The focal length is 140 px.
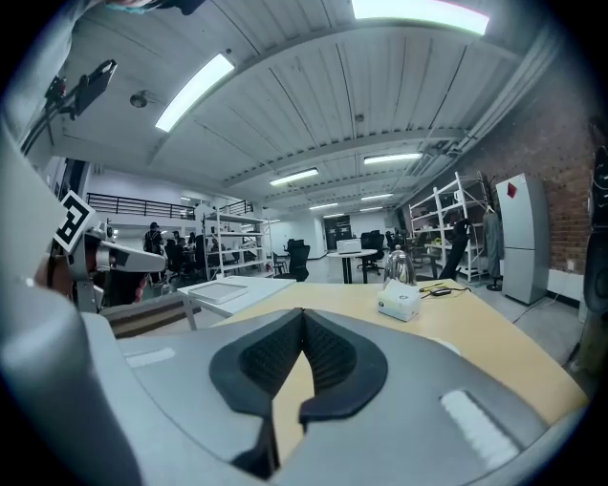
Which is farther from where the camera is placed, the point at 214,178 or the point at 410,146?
the point at 214,178

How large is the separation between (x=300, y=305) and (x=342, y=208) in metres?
5.151

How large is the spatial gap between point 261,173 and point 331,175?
1936mm

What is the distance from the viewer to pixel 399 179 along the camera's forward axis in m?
3.858

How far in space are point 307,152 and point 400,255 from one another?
8.999ft

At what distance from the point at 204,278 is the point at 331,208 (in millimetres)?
4790

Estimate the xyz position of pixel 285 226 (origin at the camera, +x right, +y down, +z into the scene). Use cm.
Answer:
(-77.8, -67.8, 597.1)

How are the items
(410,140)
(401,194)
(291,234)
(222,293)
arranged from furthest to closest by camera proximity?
1. (291,234)
2. (401,194)
3. (410,140)
4. (222,293)

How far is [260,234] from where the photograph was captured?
3948 millimetres

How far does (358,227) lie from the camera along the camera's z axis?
5391mm

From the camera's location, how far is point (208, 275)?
296.5 centimetres

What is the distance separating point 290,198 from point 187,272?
4021 mm

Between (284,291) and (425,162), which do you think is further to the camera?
(425,162)

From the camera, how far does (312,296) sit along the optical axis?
2.473ft

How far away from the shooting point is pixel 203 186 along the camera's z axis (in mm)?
3009

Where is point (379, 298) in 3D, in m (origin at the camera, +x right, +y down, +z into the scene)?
(0.280, 0.209, 0.489)

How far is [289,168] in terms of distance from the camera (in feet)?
10.290

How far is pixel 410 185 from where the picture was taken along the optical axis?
4233 millimetres

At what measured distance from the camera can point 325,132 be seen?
207.4 centimetres

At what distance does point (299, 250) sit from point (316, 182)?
2.525 meters

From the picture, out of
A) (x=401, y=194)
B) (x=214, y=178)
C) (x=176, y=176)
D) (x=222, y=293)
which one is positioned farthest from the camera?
(x=401, y=194)

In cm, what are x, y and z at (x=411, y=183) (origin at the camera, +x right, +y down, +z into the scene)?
(373.3, -203.8, 411.8)

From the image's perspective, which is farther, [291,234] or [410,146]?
[291,234]
